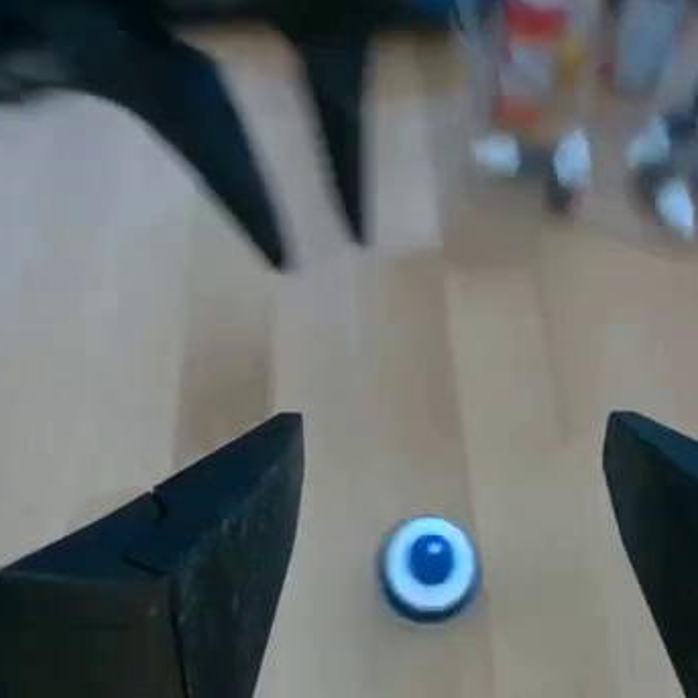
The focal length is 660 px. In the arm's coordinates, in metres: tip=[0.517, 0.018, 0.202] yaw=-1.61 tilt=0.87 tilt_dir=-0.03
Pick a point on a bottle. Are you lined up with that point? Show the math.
Bottle: pixel (428, 564)
Going straight down, the gripper lands at: (419, 614)
Error right in the image ≈ 0.004 m
Error up in the image ≈ 0.019 m
Image right, in the arm's axes = (cos(yaw), sin(yaw)) = (cos(-1.61), sin(-1.61)) = (-0.039, -0.999)
Image up, in the arm's axes = (-sin(yaw), cos(yaw)) = (0.999, -0.039)
Move = error right × image right + error up × image up = 0.004 × (-0.039, -0.999) + 0.019 × (0.999, -0.039) = (0.019, -0.005) m
Goal = tip + move = (0.517, 0.018) + (0.019, -0.005) = (0.536, 0.013) m
Length of the move = √(0.019² + (-0.005)²) = 0.01965 m
Lined up (within 0.02 m)? 0.01965 < 0.02, so yes
